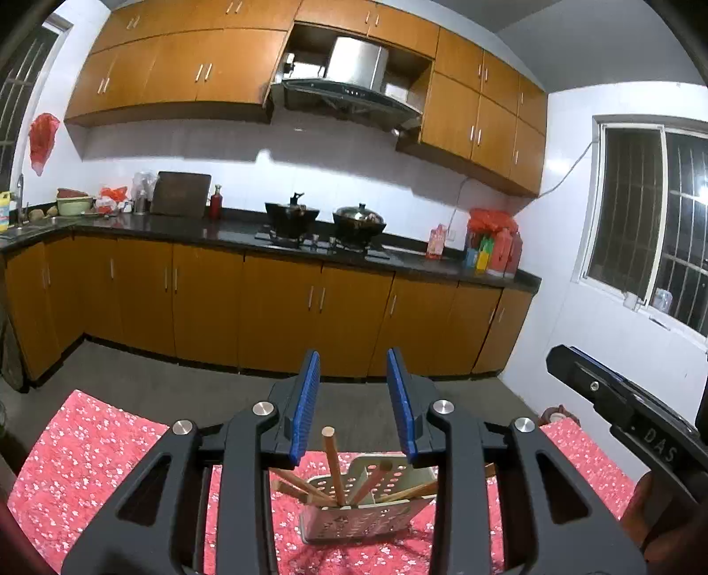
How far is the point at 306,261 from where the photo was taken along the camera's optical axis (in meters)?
1.264

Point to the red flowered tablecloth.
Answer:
[87,446]

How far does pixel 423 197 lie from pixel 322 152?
785 millimetres

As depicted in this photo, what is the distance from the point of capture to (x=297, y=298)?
4.311 ft

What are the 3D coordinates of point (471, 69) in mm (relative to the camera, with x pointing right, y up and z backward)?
(792, 1458, -1264)

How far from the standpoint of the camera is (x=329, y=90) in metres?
1.141

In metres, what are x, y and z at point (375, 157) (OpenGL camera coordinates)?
(0.151, 0.881, -1.712)

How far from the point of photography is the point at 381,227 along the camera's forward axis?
1518 mm

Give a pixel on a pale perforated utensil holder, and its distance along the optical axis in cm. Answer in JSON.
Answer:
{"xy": [367, 508], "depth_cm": 18.9}

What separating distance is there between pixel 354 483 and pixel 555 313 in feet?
6.082

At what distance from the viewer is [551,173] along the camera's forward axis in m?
1.542

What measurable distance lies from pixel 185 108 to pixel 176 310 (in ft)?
3.863

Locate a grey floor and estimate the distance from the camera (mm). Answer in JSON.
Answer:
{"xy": [176, 389], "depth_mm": 1112}

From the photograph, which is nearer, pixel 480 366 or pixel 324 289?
pixel 324 289

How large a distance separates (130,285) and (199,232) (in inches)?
19.32

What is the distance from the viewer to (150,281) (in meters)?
1.103

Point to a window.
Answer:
[655, 221]

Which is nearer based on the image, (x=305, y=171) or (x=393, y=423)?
(x=393, y=423)

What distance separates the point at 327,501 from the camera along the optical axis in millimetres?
180

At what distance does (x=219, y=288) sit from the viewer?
1204mm

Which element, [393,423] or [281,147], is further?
[281,147]
